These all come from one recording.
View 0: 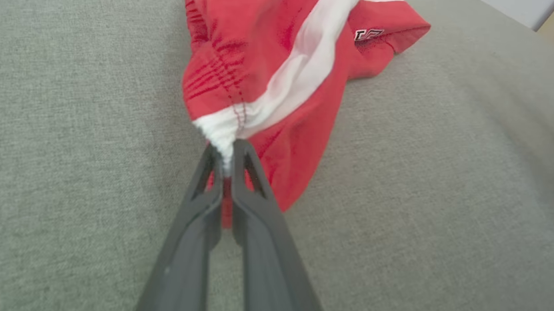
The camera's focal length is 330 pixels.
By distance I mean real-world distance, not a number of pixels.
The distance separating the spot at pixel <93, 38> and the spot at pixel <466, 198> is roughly 25.3 centimeters.
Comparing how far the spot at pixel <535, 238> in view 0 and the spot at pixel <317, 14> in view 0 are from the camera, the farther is the spot at pixel <535, 238> in view 0.
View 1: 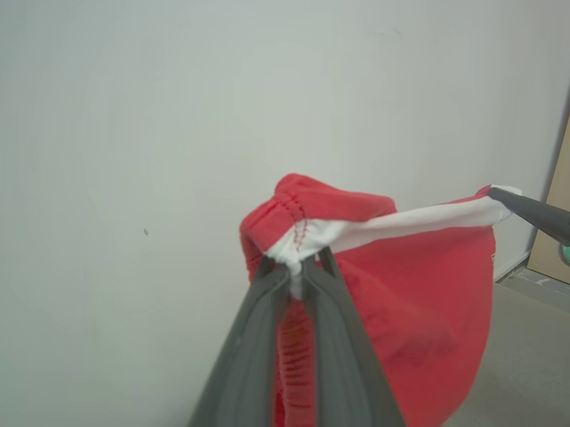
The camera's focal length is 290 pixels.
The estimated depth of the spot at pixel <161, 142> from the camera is 36.0 centimeters.
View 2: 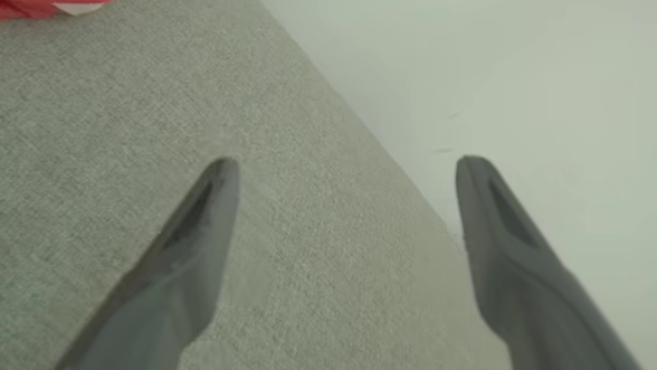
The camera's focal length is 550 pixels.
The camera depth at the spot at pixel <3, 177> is 17.1 centimeters.
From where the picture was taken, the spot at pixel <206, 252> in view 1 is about 43.7 centimeters away.
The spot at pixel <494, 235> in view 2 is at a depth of 8.6 centimeters.
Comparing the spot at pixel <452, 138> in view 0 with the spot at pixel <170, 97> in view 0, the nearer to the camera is the spot at pixel <170, 97> in view 0.
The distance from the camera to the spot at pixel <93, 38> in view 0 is 18.8 centimeters.
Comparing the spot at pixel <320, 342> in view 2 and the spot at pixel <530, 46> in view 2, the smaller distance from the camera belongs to the spot at pixel <320, 342> in view 2.
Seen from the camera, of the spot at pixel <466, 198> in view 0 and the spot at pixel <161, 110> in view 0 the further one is the spot at pixel <466, 198> in view 0.
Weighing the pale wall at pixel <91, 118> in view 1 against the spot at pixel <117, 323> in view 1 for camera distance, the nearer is the pale wall at pixel <91, 118> in view 1.
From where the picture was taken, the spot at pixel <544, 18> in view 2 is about 55.3 centimeters away.
